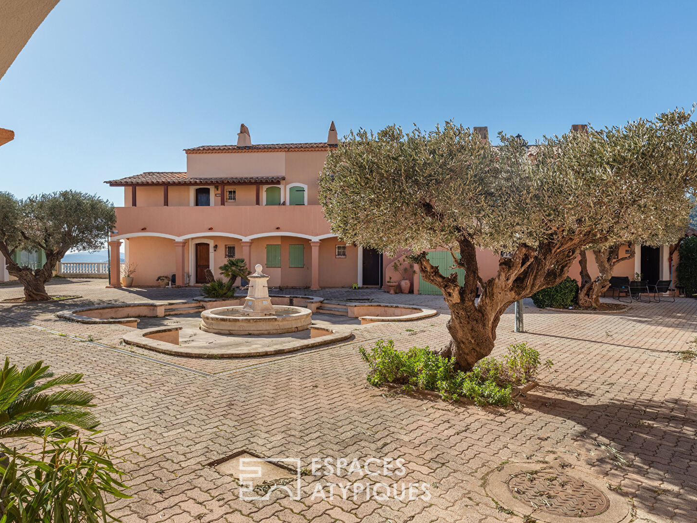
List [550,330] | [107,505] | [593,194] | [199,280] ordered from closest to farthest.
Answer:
[107,505]
[593,194]
[550,330]
[199,280]

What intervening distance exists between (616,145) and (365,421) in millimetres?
4051

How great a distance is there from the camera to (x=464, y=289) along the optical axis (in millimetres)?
5827

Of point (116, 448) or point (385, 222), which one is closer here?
point (116, 448)

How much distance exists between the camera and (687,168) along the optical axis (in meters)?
4.48

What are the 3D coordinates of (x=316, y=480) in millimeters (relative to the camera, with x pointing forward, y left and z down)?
(3441, 265, 1783)

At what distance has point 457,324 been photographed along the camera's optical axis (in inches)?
233

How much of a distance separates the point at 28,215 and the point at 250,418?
679 inches

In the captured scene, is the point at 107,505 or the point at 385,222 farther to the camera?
the point at 385,222

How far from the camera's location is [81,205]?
671 inches

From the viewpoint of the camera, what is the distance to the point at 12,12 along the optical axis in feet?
6.05

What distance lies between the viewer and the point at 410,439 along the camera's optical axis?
4.24 metres

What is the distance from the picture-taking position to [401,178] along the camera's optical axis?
5261 millimetres

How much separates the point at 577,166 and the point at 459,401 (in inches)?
123

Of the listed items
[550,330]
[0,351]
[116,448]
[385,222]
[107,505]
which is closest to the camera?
[107,505]

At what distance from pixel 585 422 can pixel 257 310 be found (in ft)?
30.5

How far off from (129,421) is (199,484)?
1766 millimetres

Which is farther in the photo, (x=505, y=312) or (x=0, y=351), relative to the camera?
(x=505, y=312)

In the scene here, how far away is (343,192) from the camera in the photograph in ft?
18.8

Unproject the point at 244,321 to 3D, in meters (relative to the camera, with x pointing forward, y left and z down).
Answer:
(10.76, 2.67, 1.53)

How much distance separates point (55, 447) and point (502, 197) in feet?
17.5

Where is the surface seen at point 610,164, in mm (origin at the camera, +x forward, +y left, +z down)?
(4567, -2773, -1025)

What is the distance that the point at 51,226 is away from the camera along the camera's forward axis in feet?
53.7
